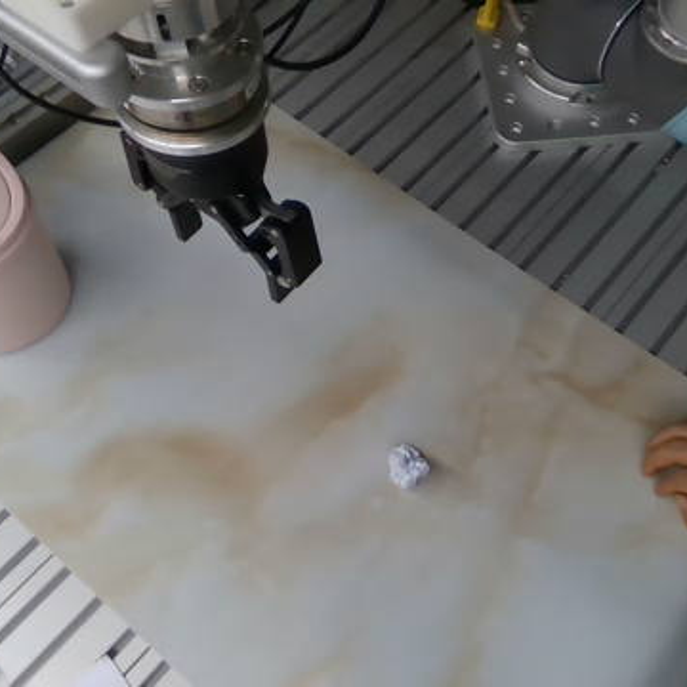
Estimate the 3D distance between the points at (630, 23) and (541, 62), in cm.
13.2
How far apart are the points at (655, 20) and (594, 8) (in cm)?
8.7
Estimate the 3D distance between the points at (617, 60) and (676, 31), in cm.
9.3
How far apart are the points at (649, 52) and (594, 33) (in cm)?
8.1
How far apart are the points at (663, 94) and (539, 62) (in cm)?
17.8
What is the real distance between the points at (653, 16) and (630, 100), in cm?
10.2
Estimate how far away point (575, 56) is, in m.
0.95
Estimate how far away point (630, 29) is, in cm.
88.9
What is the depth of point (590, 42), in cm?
92.1
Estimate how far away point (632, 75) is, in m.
0.90
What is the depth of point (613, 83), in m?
0.93
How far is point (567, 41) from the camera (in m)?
0.94
